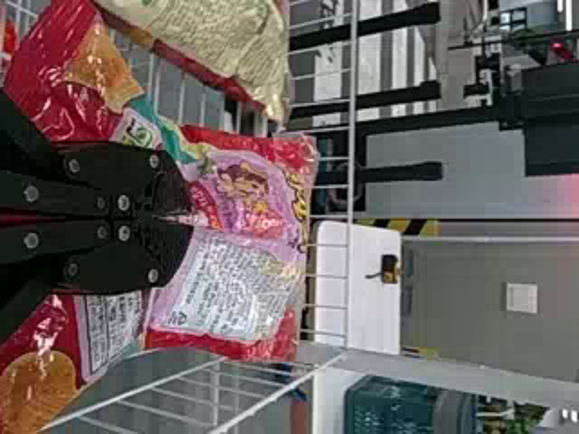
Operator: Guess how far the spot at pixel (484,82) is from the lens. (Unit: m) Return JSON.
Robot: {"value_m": 7.43}
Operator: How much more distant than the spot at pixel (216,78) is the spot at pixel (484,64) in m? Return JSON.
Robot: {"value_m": 7.13}
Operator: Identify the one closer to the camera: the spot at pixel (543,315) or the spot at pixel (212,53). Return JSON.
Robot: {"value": "spot at pixel (212,53)"}
